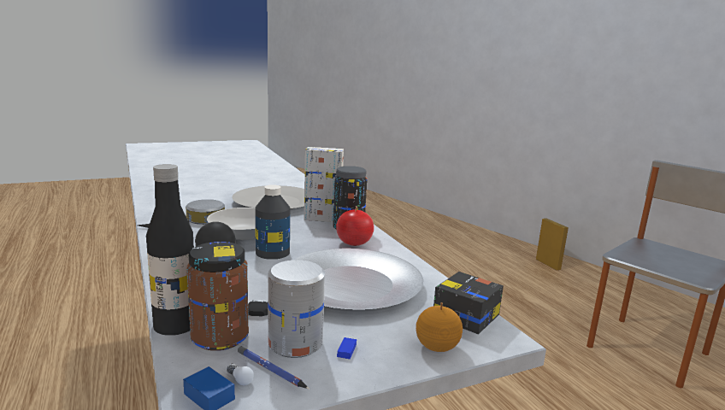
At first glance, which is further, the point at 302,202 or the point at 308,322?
the point at 302,202

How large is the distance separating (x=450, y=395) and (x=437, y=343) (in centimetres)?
147.7

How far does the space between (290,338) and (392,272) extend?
0.305m

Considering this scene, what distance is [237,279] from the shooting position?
0.653m

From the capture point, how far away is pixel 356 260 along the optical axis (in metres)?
0.959

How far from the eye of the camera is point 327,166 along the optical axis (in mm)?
1148

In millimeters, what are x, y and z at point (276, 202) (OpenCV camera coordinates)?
(-160, -4, 948)

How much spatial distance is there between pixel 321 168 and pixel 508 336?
57.7 cm

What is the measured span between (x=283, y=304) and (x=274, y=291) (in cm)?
2.0

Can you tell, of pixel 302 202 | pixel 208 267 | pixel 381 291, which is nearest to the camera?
pixel 208 267

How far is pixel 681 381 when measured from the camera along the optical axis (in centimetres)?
211.8

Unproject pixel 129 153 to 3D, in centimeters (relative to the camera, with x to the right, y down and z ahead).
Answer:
(-81.1, -18.0, 177.8)

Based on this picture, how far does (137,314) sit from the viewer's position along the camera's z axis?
97.41 inches

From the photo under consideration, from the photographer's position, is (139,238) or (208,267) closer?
(208,267)

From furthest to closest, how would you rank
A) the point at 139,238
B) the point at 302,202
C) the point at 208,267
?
1. the point at 302,202
2. the point at 139,238
3. the point at 208,267

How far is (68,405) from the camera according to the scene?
1.849 meters

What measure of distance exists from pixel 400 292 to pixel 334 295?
0.354 feet

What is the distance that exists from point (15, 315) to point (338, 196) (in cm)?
212.8

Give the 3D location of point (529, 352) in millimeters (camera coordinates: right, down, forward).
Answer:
(232, 204, 707)

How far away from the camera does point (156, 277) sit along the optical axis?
0.678 m

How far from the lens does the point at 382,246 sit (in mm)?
1057

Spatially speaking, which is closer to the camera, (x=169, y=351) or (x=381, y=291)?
(x=169, y=351)

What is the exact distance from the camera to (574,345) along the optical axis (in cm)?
240.3
